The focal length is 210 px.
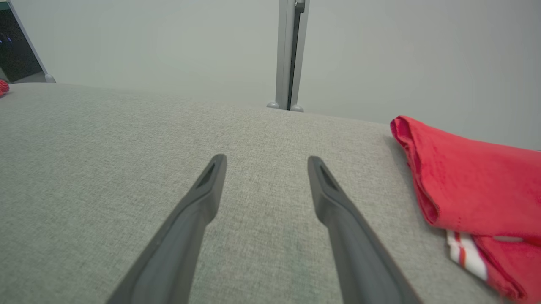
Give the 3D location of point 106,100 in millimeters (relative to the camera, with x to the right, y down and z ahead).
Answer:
(-253, -75, 312)

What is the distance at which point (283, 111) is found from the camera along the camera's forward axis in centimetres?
30.0

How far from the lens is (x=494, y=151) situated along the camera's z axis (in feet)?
0.572

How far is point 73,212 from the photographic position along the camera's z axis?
0.142 metres

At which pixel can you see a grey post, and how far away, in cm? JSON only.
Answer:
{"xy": [289, 50], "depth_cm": 51.0}

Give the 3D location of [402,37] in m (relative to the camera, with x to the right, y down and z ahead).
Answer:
(0.281, -0.237, 0.425)

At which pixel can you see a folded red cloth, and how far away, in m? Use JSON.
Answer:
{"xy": [473, 181], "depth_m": 0.149}

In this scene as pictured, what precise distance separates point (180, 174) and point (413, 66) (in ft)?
1.723

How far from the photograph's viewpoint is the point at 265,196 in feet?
0.522

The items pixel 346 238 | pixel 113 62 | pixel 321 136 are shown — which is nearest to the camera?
pixel 346 238

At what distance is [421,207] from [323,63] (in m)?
0.431

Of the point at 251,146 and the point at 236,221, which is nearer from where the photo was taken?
the point at 236,221

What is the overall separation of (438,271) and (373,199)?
58 mm

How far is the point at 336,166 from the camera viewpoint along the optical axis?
7.59 inches

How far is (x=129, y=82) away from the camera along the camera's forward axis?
70.5 centimetres

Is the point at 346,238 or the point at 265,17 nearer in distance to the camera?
the point at 346,238

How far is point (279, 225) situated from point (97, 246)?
4.55 inches

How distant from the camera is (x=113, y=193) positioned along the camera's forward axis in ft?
0.513

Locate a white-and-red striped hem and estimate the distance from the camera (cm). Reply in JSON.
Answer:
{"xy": [463, 253], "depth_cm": 12.0}

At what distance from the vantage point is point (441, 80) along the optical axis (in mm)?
447
